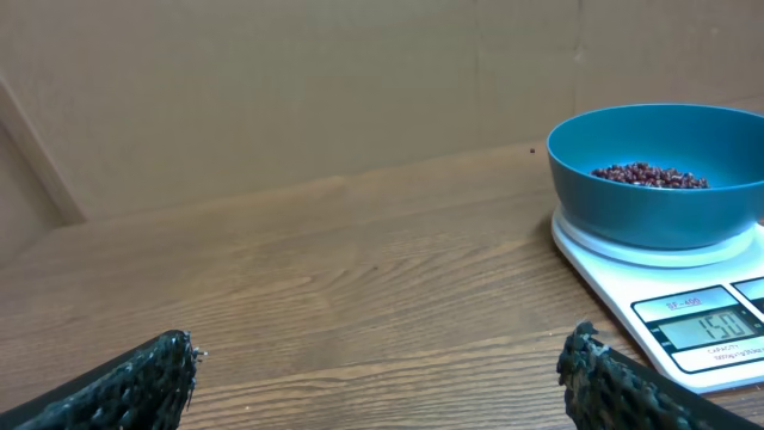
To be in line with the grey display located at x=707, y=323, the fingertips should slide 21 centimetres right.
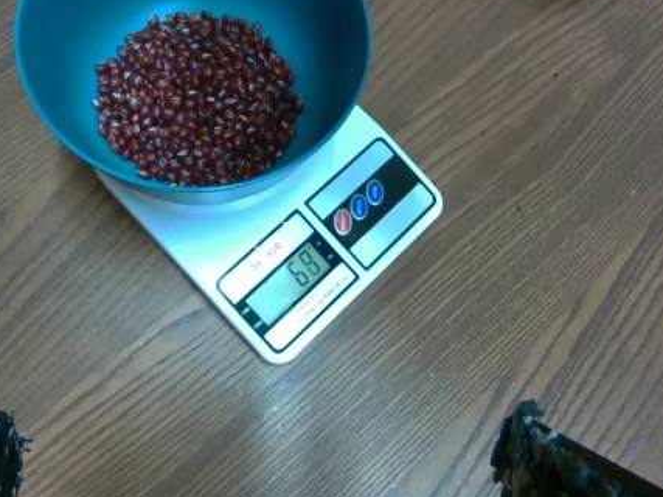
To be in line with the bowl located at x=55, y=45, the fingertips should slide 11 centimetres left.
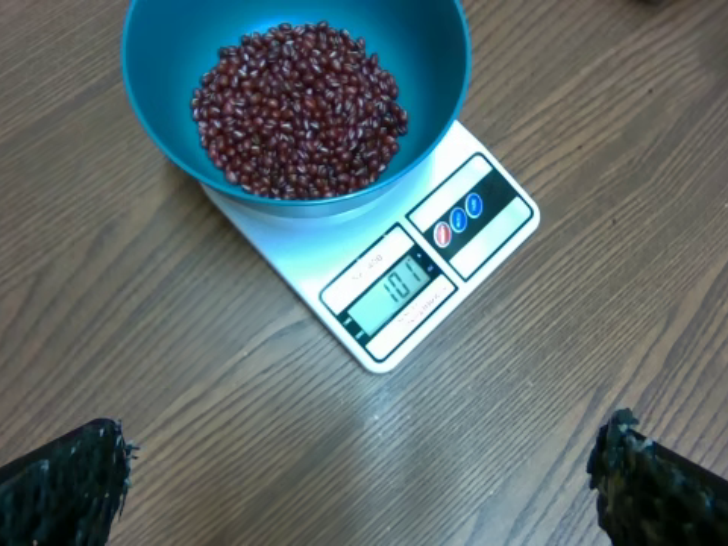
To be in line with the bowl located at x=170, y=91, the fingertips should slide 11 centimetres left.
